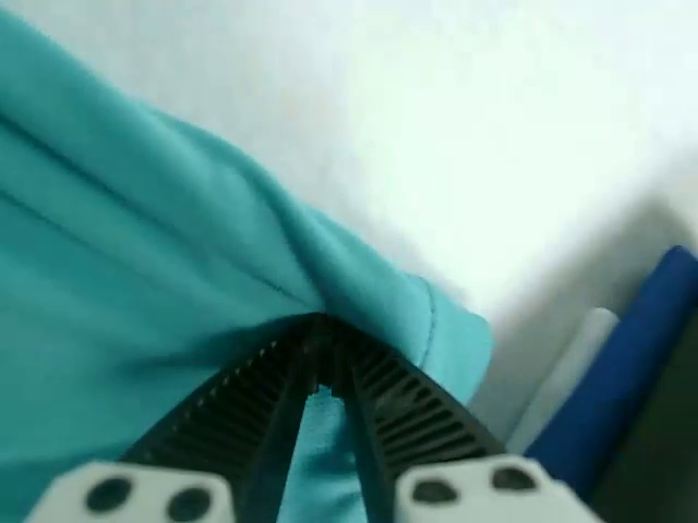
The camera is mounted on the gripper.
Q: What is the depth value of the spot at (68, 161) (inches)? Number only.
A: 4.1
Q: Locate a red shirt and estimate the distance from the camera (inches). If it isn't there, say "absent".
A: absent
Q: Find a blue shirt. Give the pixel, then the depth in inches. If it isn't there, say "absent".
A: (632, 371), 4.4 inches
